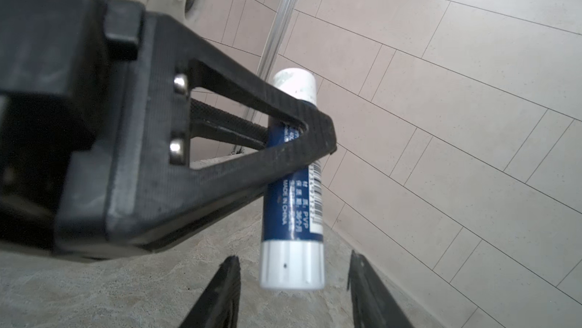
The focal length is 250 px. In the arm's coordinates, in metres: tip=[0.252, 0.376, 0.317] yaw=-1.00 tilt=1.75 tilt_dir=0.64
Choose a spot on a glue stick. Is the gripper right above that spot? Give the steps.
Glue stick: pixel (293, 207)
Going straight down, the gripper lands at: (291, 270)
Offset right in the picture ≈ -0.007 m
Offset up in the picture ≈ 0.007 m
Picture right, in the arm's axes = (cos(yaw), sin(yaw)) = (cos(-1.00), sin(-1.00)) = (0.540, -0.841)
Picture up, in the arm's axes = (-sin(yaw), cos(yaw)) = (0.841, 0.540)
Move = offset right × picture right + offset up × picture up = -0.007 × (0.540, -0.841) + 0.007 × (0.841, 0.540) = (0.002, 0.010) m
New position = tip + move = (0.252, 0.376) + (0.002, 0.010) = (0.254, 0.386) m
Distance to move = √(0.002² + 0.010²) = 0.010 m
Lined up (within 0.02 m)? 0.010 < 0.02, so yes
